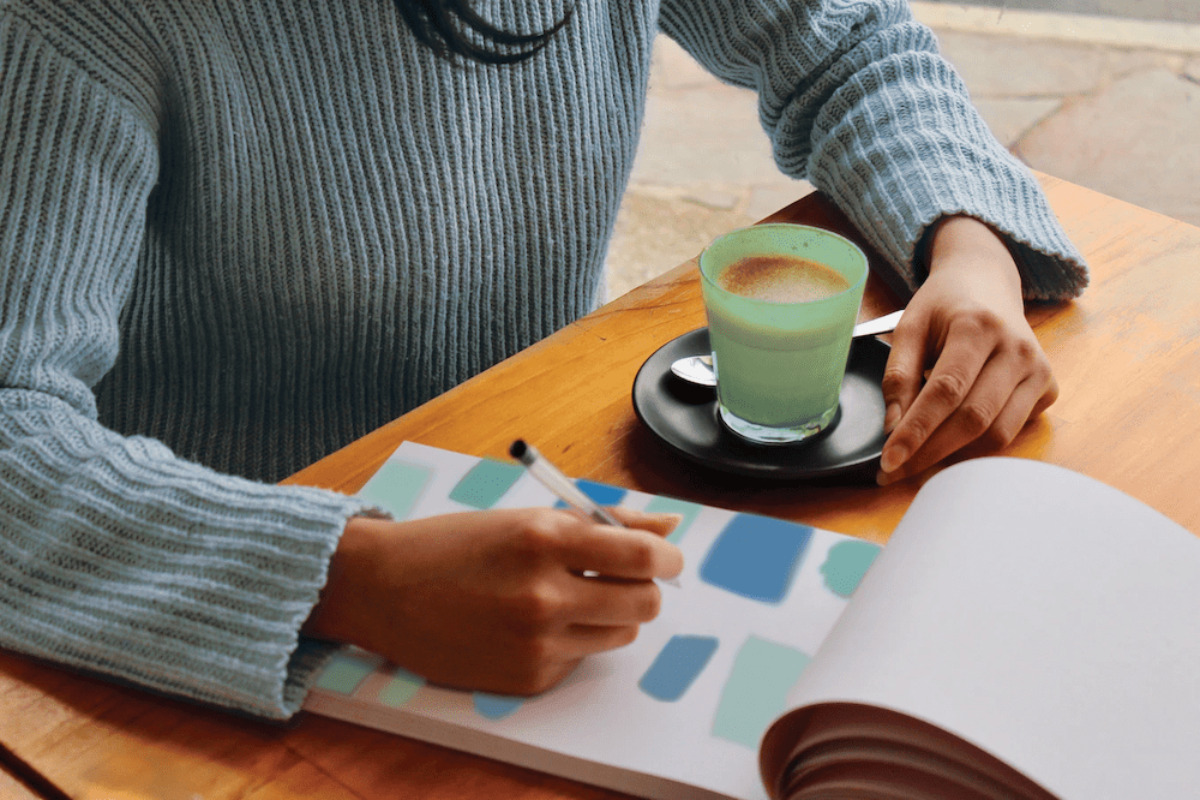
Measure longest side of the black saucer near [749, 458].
Around 12.6 centimetres.
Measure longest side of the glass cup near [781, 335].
Around 10.8 centimetres.
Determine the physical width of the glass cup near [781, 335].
Around 7.0 centimetres.
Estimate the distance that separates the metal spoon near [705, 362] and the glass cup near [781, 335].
Around 8.1 centimetres.
